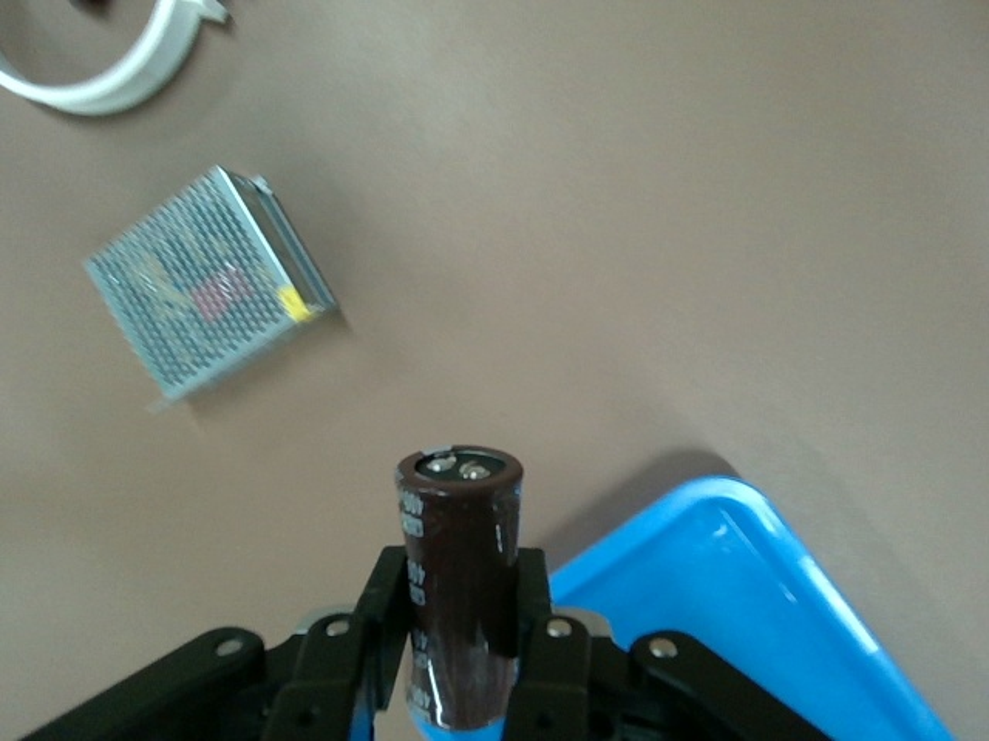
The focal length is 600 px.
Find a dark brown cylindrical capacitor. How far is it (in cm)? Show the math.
Location: (458, 602)
Edge pixels: (408, 588), (518, 588)
Apparent size = 518 - 408 = 110 px
Actual size ≈ 2.6 cm
Depth = focal length * actual size / apparent size = 600 * 2.6 / 110 = 14.2 cm
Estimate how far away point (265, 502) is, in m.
0.409
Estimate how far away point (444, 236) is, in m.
0.375
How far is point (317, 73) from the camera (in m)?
0.371
